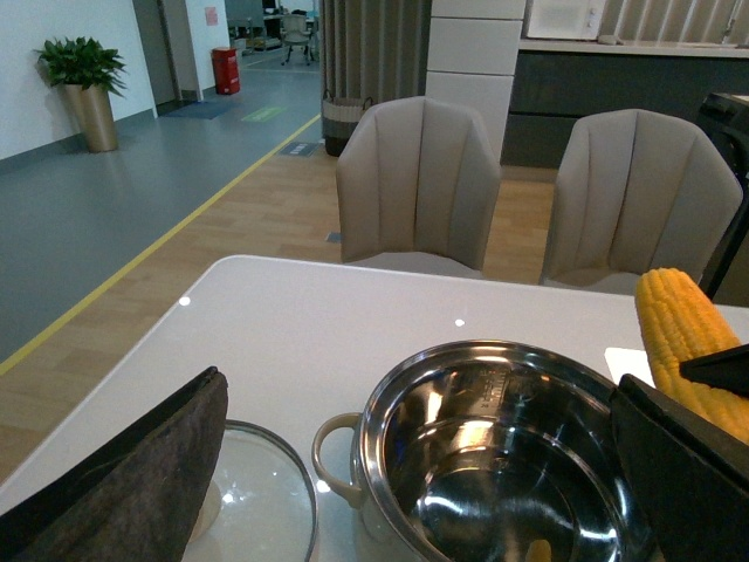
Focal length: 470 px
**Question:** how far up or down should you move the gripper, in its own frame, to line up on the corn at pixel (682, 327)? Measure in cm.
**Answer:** Down by 7.6 cm.

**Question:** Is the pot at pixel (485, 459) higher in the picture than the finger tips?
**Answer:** No.

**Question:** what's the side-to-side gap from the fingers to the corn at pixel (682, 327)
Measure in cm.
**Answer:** Right by 16.1 cm.

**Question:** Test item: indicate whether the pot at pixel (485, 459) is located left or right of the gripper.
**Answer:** Right.

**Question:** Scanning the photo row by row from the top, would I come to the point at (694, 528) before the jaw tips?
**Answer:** No.

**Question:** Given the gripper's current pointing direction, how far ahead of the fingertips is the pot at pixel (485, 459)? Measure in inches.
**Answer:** 8.6 in.

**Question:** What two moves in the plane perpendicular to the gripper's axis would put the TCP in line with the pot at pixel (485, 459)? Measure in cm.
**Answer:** Right by 9.6 cm; down by 28.8 cm.

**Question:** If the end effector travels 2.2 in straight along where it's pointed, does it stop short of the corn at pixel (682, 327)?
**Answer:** Yes.

